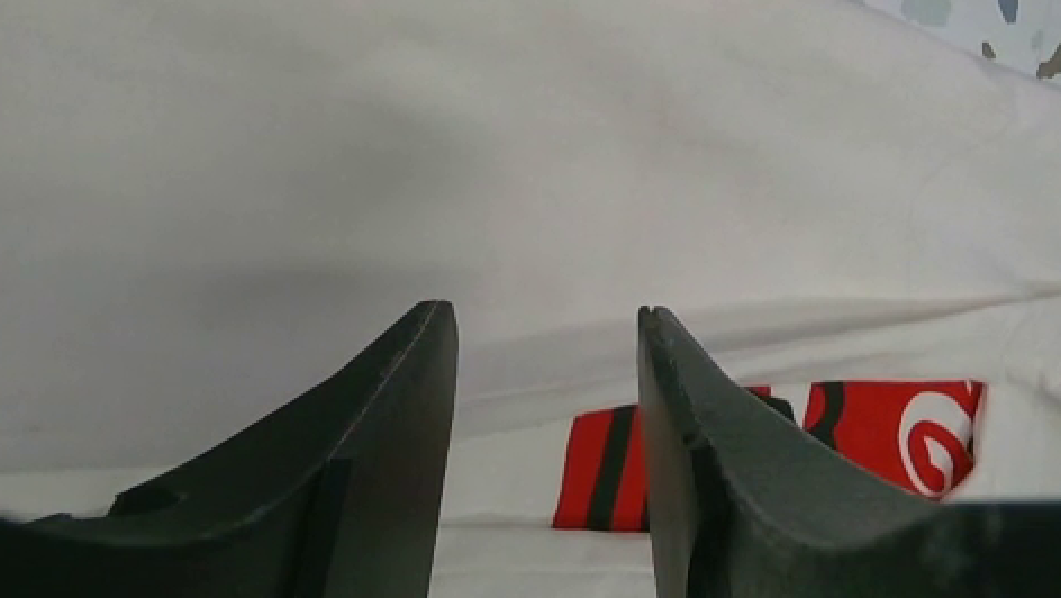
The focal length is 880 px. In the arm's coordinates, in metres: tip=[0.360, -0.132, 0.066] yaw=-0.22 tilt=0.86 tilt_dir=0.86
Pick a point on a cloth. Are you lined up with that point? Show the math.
Cloth: at (241, 70)
Going straight down, the gripper lands at: (433, 262)
Offset right in the image ≈ -0.039 m
Offset up in the image ≈ 0.042 m
Image right, in the arm's axes = (cos(yaw), sin(yaw)) = (cos(-0.22), sin(-0.22)) = (0.976, -0.218)
Image up, in the arm's axes = (-sin(yaw), cos(yaw)) = (0.218, 0.976)
Move = offset right × image right + offset up × image up = -0.039 × (0.976, -0.218) + 0.042 × (0.218, 0.976) = (-0.029, 0.049) m
Goal = tip + move = (0.360, -0.132) + (-0.029, 0.049) = (0.331, -0.083) m
Distance to move = √((-0.029)² + 0.049²) = 0.057 m
Lined up (within 0.02 m)? 0.057 ≥ 0.02, so no
